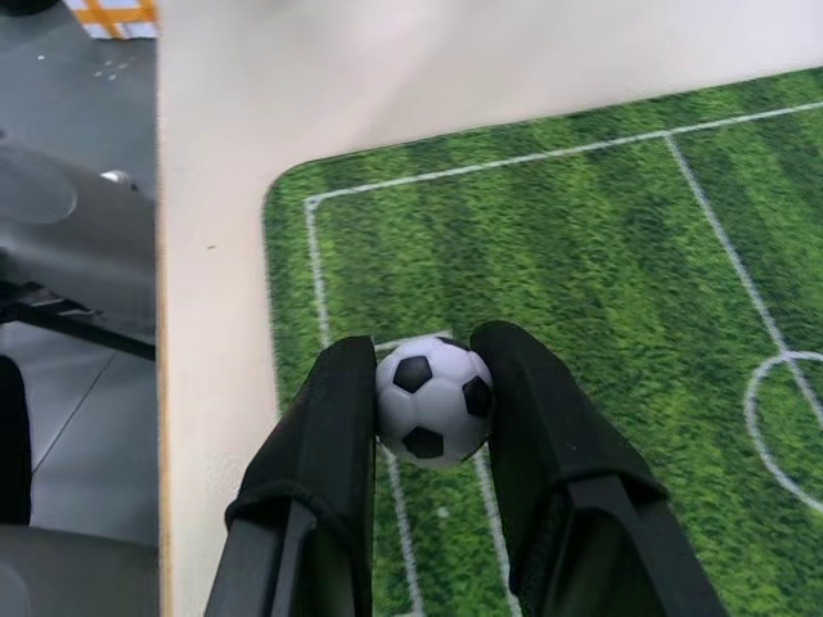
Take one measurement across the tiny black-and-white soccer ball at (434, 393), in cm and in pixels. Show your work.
Physical size ~ 2.2 cm
Edges: (434, 334), (434, 468)
Size in the image = 468 - 334 = 134 px
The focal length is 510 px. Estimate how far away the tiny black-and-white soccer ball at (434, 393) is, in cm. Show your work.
Distance from the camera = focal length * physical size / size in the image = 510 * 2.2 / 134 = 8.4 cm
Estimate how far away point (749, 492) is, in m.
0.11
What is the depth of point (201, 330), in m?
0.13
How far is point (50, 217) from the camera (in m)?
0.31
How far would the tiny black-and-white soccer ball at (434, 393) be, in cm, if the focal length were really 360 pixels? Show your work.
Distance from the camera = focal length * physical size / size in the image = 360 * 2.2 / 134 = 5.9 cm
